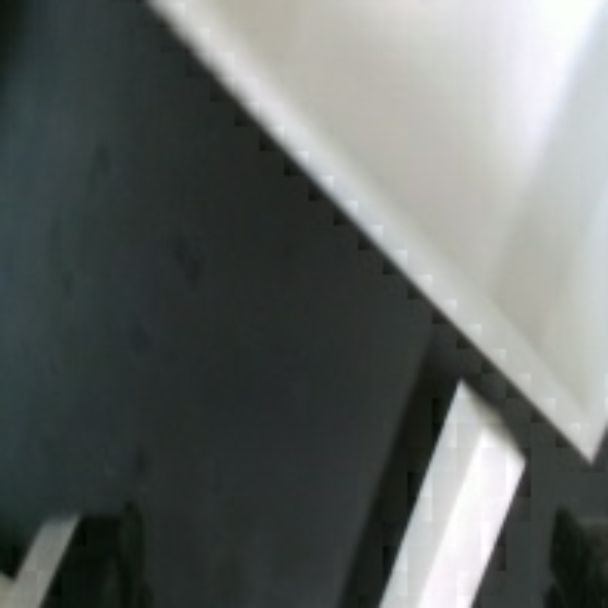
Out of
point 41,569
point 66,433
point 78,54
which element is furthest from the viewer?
point 66,433

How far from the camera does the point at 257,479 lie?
23.5 centimetres

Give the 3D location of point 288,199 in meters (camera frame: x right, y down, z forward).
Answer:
(-0.007, -0.026, 0.215)

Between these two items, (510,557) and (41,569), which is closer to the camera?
(41,569)

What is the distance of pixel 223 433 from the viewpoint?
0.23m

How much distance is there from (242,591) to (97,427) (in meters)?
0.08

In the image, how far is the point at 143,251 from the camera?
21.8 cm

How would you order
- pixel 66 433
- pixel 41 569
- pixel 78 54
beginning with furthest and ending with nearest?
pixel 66 433 > pixel 78 54 > pixel 41 569

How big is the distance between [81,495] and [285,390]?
3.99 inches

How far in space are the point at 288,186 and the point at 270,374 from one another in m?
0.05

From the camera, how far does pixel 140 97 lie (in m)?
0.21

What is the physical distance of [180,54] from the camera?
205 mm

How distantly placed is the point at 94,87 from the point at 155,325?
0.205ft

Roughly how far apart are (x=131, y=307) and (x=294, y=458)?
0.278 ft

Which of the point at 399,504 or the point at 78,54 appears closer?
the point at 78,54

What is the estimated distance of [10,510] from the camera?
0.776 ft

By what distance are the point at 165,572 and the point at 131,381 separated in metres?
0.06

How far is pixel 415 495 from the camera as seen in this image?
23.6cm

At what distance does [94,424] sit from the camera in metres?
0.23

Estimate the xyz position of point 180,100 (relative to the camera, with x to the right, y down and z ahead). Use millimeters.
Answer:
(-52, -49, 208)

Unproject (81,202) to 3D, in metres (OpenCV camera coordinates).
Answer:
(-0.097, -0.025, 0.215)

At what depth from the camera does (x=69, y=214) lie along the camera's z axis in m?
0.21

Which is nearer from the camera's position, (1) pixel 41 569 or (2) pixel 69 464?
(1) pixel 41 569
